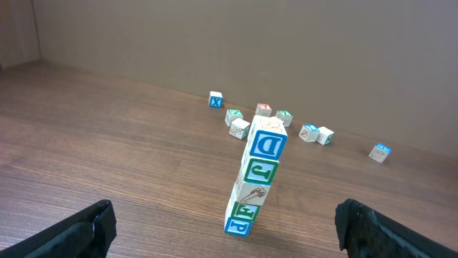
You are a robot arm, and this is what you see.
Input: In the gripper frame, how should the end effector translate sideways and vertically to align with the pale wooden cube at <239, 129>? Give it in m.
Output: Move the gripper 0.020 metres to the right and 0.134 metres down.
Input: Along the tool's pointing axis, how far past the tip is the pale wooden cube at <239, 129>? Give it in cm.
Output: The pale wooden cube at <239, 129>: 35.3 centimetres.
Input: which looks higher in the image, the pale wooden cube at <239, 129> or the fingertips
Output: The pale wooden cube at <239, 129> is higher in the image.
